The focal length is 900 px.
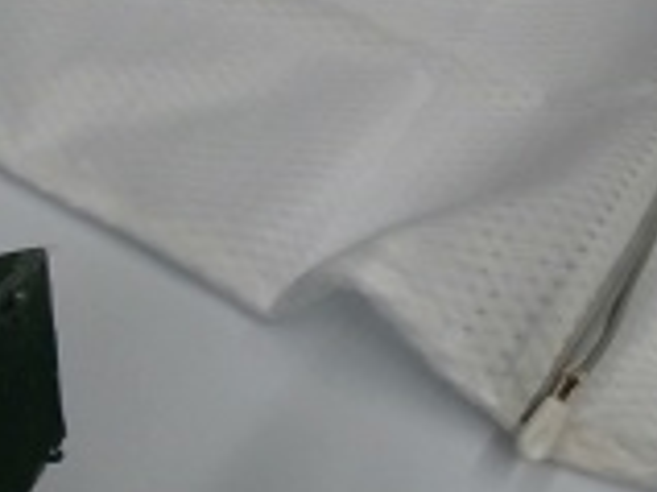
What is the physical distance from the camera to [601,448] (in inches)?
10.72

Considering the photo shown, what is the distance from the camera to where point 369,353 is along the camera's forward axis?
0.948 feet

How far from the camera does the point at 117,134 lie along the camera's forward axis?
12.88 inches

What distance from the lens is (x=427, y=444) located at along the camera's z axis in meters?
0.273

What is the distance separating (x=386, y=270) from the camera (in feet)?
0.872

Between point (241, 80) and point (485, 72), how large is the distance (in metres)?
0.100

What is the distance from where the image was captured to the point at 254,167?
0.326 meters

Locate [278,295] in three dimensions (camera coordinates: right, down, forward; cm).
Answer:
(-1.6, 1.6, 29.6)

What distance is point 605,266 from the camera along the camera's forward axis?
28.4 centimetres

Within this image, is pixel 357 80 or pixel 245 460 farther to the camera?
pixel 357 80

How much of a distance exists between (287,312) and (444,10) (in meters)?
0.168

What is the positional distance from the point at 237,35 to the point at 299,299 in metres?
0.134

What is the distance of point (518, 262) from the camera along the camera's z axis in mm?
279

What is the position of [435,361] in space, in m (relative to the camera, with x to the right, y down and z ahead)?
(0.032, 0.034, 0.267)

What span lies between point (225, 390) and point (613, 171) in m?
0.148

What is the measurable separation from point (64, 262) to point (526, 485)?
0.163m

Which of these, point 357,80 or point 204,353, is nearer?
point 204,353

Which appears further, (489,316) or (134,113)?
(134,113)

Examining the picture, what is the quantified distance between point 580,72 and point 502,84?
0.119 feet

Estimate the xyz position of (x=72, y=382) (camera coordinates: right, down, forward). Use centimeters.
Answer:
(-7.7, 4.1, 27.2)

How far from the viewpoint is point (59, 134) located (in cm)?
32.4
